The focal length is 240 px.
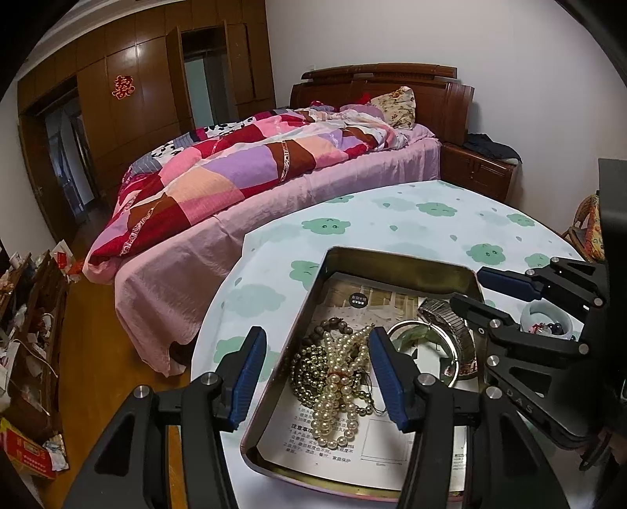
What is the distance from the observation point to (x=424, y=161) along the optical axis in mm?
1297

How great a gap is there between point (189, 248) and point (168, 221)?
118mm

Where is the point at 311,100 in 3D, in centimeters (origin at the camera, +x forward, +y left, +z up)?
(217.1, 4.8, 186.6)

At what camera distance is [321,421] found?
13.7cm

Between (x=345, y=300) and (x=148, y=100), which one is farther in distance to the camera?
(x=148, y=100)

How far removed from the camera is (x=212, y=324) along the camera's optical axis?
252mm

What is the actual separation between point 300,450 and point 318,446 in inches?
0.49

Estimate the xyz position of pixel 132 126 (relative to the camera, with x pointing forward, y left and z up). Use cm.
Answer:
(185.3, 219.9, 171.5)

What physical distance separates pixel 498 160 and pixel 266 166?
1461 millimetres

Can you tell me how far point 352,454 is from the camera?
127 mm

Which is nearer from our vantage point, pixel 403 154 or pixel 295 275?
pixel 295 275

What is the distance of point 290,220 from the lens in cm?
36.1

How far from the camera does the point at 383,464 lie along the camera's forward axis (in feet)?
0.39

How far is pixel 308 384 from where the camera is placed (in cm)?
16.1

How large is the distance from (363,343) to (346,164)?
99.5cm

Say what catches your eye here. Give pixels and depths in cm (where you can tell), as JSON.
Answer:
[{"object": "metal-band watch", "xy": [451, 322]}, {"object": "bed", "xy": [242, 172], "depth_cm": 77.9}, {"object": "gold metal tin", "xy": [399, 263], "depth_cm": 22.8}, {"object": "pearl necklace", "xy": [338, 395]}, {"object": "green bangle", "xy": [420, 336]}, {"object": "cluttered shelf", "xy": [28, 333]}]

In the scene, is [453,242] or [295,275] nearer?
[295,275]

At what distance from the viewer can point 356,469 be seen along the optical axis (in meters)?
0.12
